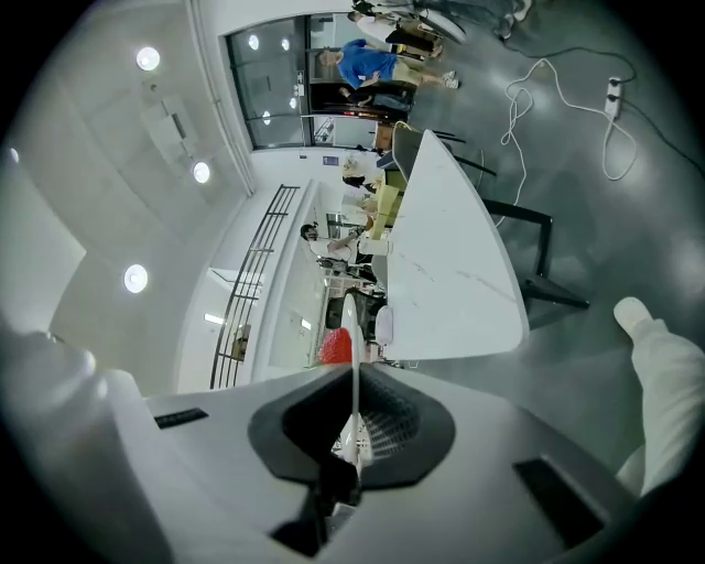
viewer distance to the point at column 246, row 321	3.57 metres
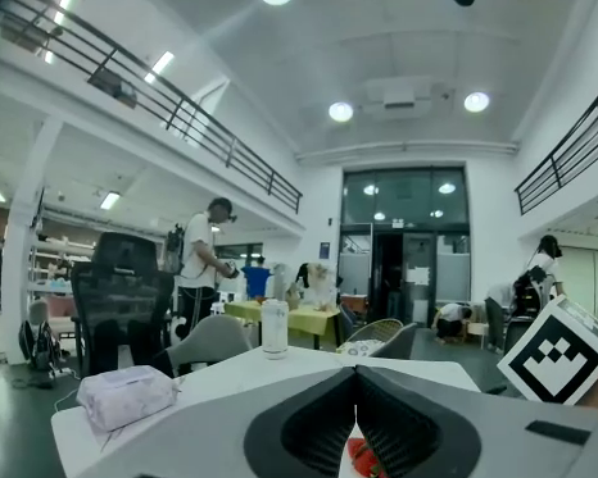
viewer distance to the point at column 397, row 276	4.81 metres
